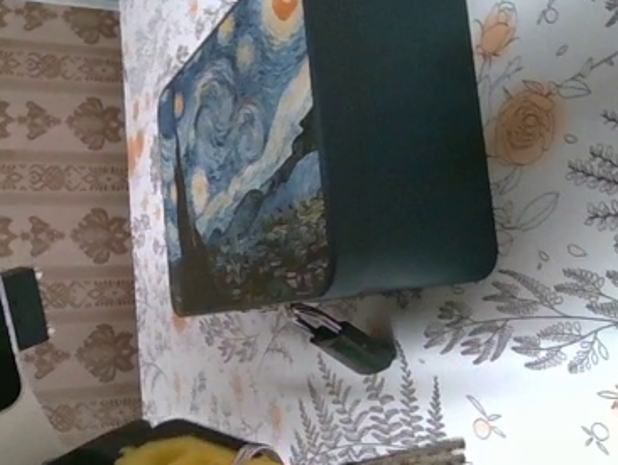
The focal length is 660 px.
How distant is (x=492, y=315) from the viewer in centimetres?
26.0

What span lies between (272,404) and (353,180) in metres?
0.235

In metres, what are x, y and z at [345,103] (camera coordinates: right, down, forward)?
(0.012, -0.044, 0.230)

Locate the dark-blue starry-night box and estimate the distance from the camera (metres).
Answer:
[328, 144], 0.224 metres

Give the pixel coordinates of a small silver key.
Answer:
[407,464]

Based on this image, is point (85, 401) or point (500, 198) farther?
point (85, 401)

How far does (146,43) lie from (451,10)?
0.468 meters

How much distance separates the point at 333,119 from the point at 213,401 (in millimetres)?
341

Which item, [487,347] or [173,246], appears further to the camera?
[173,246]

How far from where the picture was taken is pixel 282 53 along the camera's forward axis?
0.798 feet

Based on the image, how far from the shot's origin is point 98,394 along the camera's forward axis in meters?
0.744

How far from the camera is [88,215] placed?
30.57 inches

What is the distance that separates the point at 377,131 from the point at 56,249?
0.610m

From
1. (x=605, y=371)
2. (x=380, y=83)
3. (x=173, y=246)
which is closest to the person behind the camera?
(x=605, y=371)

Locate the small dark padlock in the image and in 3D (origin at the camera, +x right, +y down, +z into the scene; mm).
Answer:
(348, 340), at (17, 48, 299)

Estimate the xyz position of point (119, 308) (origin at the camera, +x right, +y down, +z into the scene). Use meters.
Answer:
(-0.229, 0.092, 0.774)

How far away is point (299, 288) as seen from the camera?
23.7 centimetres

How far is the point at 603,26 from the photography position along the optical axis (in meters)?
0.219

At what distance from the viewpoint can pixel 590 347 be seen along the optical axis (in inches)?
8.81

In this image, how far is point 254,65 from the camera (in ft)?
0.868
